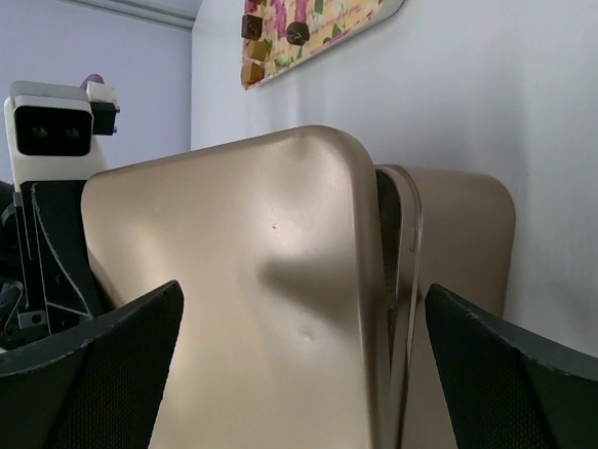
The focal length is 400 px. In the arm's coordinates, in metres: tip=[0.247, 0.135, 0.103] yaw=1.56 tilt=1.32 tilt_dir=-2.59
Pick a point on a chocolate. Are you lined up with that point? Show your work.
Chocolate: at (299, 35)
Going straight down, the gripper lands at: (302, 294)
Offset right in the picture ≈ -0.162 m
Offset up in the picture ≈ 0.215 m
Picture right, in the arm's axes = (cos(yaw), sin(yaw)) = (cos(1.56), sin(1.56)) = (0.011, 1.000)
Picture up, in the arm's axes = (-sin(yaw), cos(yaw)) = (-1.000, 0.011)
Move = offset right × picture right + offset up × picture up = -0.162 × (0.011, 1.000) + 0.215 × (-1.000, 0.011) = (-0.217, -0.160) m
New position = tip + move = (0.247, 0.135) + (-0.217, -0.160) = (0.030, -0.025) m
Distance to move = √((-0.217)² + (-0.160)²) = 0.270 m
Lined up (within 0.02 m)? 0.270 ≥ 0.02, so no
